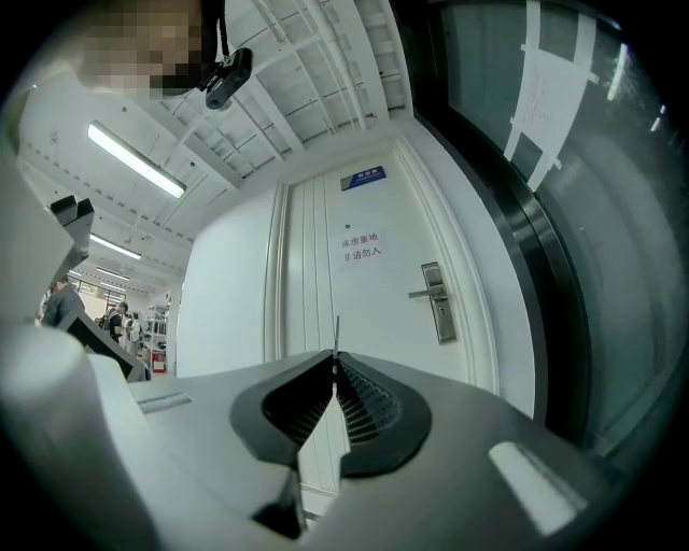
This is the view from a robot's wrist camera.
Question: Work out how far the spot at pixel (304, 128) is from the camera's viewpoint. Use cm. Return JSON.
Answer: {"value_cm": 119.8}

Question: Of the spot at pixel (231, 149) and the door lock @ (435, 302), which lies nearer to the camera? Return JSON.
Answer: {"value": "door lock @ (435, 302)"}

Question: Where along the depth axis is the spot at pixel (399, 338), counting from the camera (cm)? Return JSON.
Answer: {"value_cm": 61.8}

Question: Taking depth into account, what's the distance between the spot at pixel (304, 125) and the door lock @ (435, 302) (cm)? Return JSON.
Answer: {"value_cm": 174.2}

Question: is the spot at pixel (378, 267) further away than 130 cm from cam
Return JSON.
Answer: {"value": false}

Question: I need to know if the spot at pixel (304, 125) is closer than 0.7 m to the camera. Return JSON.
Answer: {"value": false}

